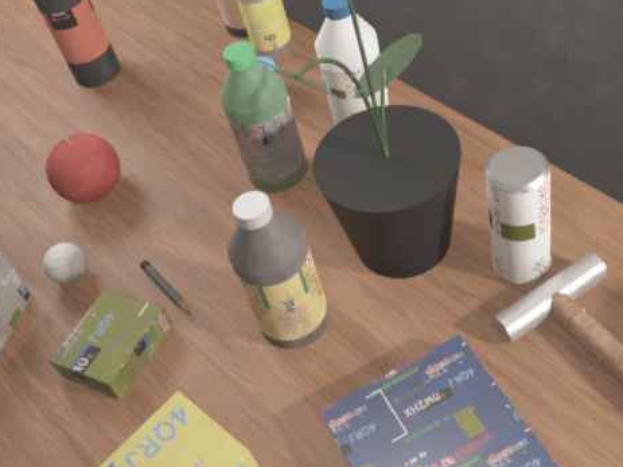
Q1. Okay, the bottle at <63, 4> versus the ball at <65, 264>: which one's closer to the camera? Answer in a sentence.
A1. Of the two, the bottle at <63, 4> and the ball at <65, 264>, the one nearest the camera is the ball.

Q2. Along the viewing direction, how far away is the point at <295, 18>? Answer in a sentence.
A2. The camera sees the point at <295, 18> at a depth of 180.6 cm.

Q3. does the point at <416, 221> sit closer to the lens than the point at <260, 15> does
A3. Yep.

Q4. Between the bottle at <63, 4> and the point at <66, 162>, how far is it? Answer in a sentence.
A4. The vector from the point at <66, 162> to the bottle at <63, 4> has a length of 21.8 cm.

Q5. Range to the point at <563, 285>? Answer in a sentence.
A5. In this image, the depth of the point at <563, 285> is roughly 75.8 cm.

